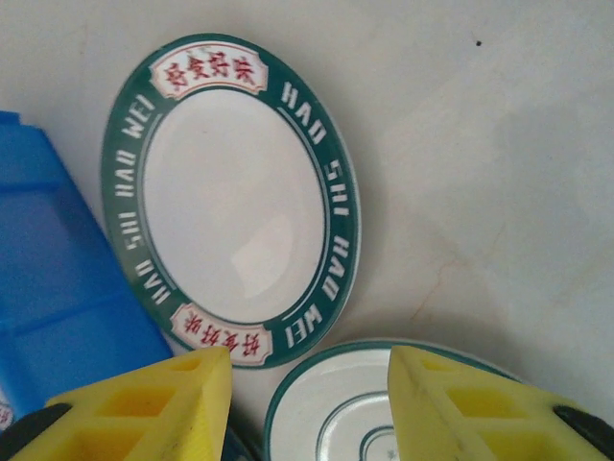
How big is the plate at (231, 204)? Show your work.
True span ≈ 17.5 cm
Opposite edges: (161, 49), (301, 354)
Apparent span = √((301 − 161)² + (354 − 49)²) = 336 px
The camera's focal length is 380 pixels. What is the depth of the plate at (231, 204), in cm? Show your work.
Distance = focal length × true span / apparent span = 380 × 17.5 / 336 = 19.8 cm
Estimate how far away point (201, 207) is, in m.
0.223
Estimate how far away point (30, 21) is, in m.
0.281
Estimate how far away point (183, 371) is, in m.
0.077
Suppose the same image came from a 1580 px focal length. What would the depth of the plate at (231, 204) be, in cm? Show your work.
Distance = focal length × true span / apparent span = 1580 × 17.5 / 336 = 82.3 cm
